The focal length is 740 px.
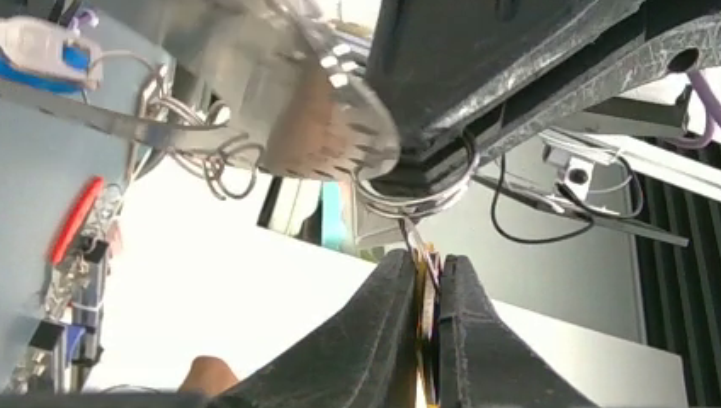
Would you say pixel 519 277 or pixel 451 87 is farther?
pixel 519 277

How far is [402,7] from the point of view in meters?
0.14

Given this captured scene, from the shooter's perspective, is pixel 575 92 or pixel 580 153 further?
pixel 580 153

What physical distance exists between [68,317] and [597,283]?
3599 mm

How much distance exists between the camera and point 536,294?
398.5 cm

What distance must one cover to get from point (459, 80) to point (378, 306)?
0.145ft

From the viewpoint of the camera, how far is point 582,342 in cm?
378.9

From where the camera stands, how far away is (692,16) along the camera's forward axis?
0.508ft

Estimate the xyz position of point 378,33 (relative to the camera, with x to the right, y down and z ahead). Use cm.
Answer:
(0.4, -3.1, 13.5)

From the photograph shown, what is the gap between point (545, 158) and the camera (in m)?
0.95

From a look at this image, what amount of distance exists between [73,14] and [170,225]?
2.65 metres

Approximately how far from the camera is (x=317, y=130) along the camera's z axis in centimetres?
12.6

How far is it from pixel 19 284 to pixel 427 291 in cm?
66.3

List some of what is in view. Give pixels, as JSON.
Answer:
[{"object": "keyring", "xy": [417, 201]}]

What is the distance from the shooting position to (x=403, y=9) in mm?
139

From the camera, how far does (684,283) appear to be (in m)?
3.82

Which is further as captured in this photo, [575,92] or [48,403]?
[575,92]

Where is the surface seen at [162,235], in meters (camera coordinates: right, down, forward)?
(-0.795, 0.127, 3.143)
